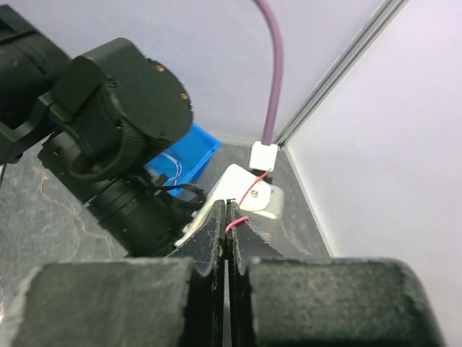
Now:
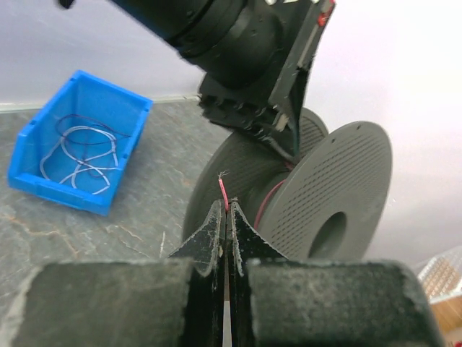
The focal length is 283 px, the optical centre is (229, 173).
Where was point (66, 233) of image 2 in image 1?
[111, 240]
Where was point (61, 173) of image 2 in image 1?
hidden
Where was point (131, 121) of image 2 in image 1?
[199, 156]
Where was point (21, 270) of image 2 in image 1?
[66, 260]
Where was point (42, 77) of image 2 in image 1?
hidden
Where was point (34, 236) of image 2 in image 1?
[86, 235]
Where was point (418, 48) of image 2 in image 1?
out of view
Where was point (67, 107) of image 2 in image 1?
hidden
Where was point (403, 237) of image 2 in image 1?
out of view
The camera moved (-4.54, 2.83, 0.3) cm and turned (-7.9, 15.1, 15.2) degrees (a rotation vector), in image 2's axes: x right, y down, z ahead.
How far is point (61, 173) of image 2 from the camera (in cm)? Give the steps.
Same point in image 1: hidden, so can't triangulate
Depth ≈ 51.0 cm
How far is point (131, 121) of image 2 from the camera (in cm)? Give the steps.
Same point in image 1: (199, 156)
Lens distortion: small
Without the rotation = (199, 156) rotated by (7.9, -15.1, -15.2) degrees = (110, 134)
Parallax in x = 110 - 131 = -21 px
Pixels from centre = 110 - 229 = -119 px
Depth = (focal length · move right - pixels from centre · move ahead) / parallax = (283 · (-4.54) - (-119) · 0.3) / (-21) = (-1284.82 - (-35.7)) / (-21) = -1249.12 / (-21) = 59.5 cm
